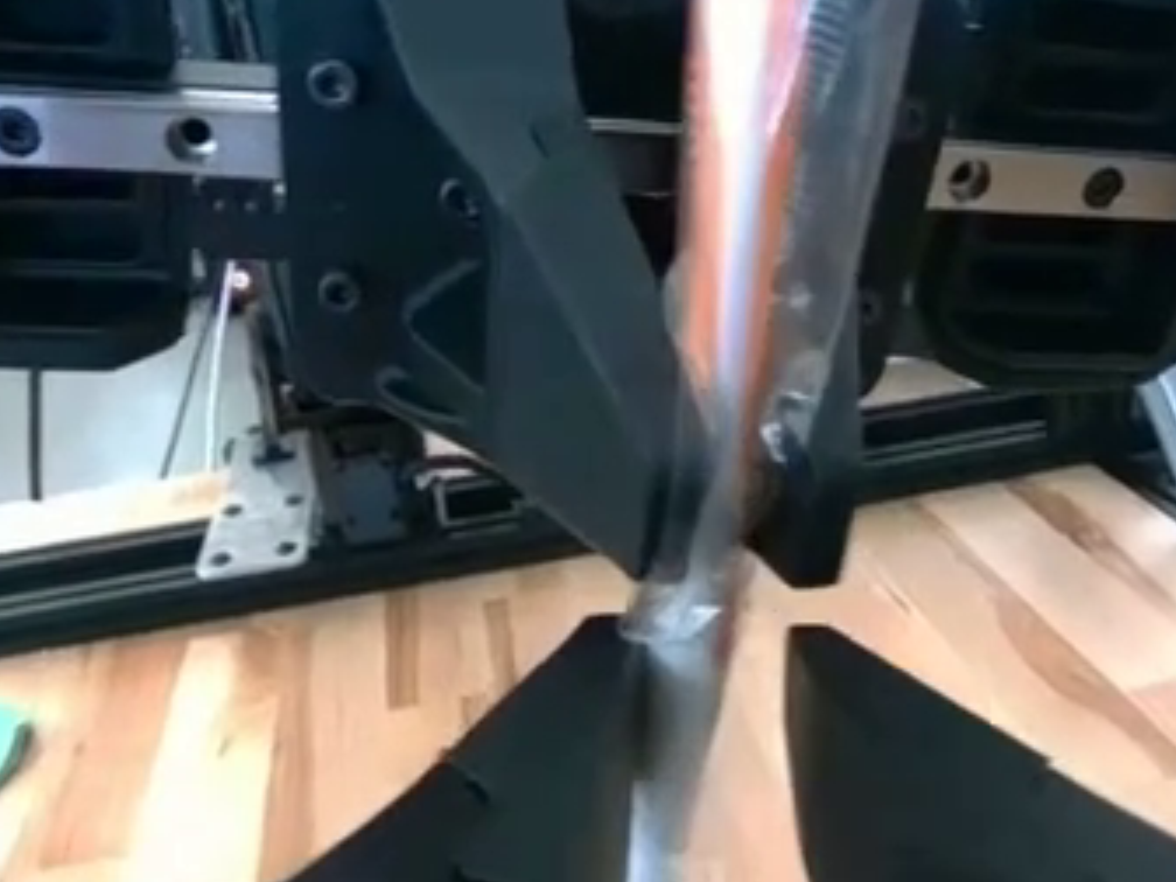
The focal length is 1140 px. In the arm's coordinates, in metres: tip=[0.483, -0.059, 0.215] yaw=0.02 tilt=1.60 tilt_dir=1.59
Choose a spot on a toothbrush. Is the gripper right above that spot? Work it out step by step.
Toothbrush: pixel (757, 145)
Where the gripper would land: (713, 666)
Error right in the picture ≈ 0.007 m
Error up in the picture ≈ -0.006 m (measured in the arm's xy plane; from this camera angle, the point appears above the landing spot)
Picture right, in the arm's axes = (cos(yaw), sin(yaw)) = (cos(0.02), sin(0.02)) = (1.000, 0.020)
Picture up, in the arm's axes = (-sin(yaw), cos(yaw)) = (-0.020, 1.000)
Move = error right × picture right + error up × picture up = 0.007 × (1.000, 0.020) + (-0.006) × (-0.020, 1.000) = (0.007, -0.006) m
Target = tip + move = (0.483, -0.059) + (0.007, -0.006) = (0.490, -0.065) m
Length of the move = √(0.007² + (-0.006)²) = 0.009 m
Lined up (within 0.02 m)? 0.009 < 0.02, so yes
